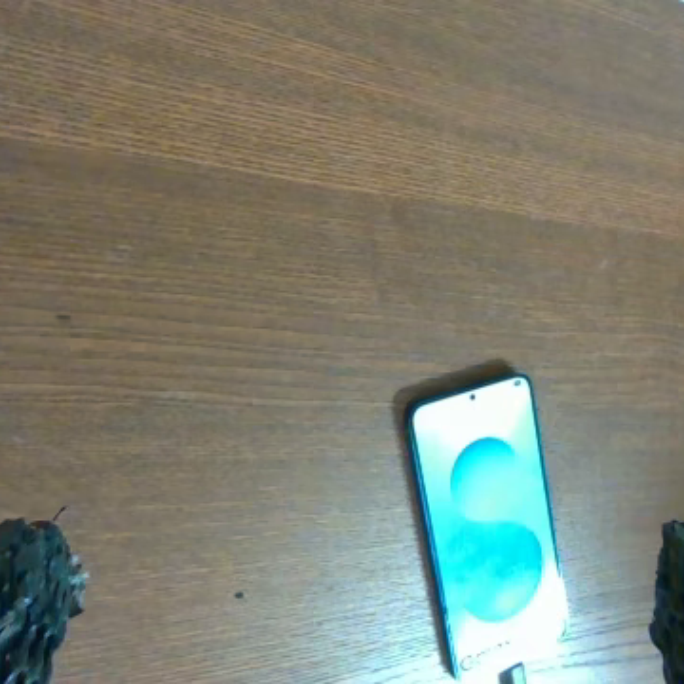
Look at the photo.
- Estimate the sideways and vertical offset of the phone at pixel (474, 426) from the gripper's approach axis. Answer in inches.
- To line the gripper up with the phone at pixel (474, 426) in its own frame, it should move 2 in to the right and 4 in down.
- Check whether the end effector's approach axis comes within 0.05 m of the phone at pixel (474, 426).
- No.
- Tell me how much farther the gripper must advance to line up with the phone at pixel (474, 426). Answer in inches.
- The approach-axis offset between the TCP and the phone at pixel (474, 426) is 8 in.
